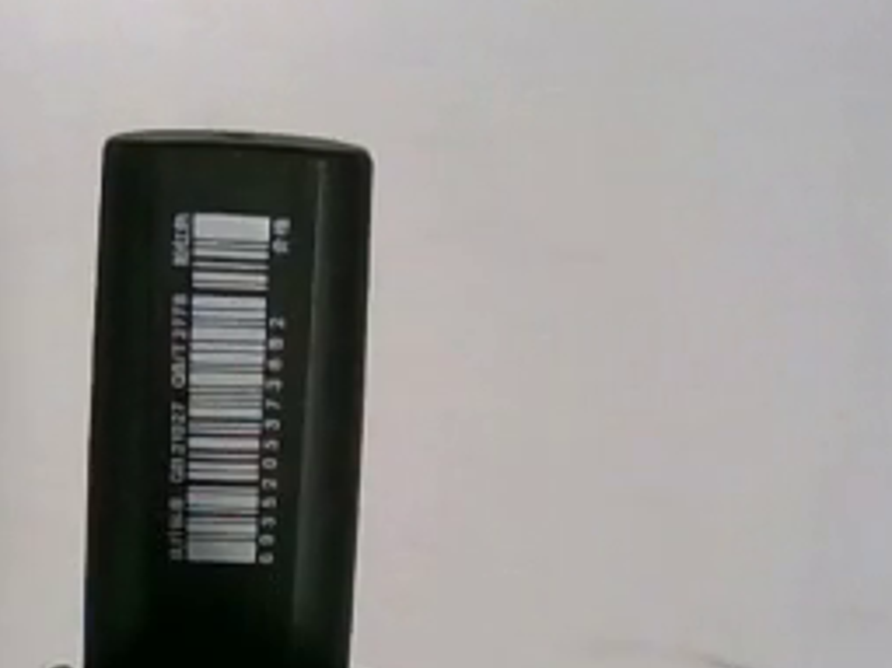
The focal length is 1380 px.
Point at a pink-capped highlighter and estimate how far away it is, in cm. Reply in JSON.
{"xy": [236, 239], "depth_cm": 11.9}
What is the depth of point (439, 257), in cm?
29.8
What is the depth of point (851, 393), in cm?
35.7
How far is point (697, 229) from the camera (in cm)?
31.6
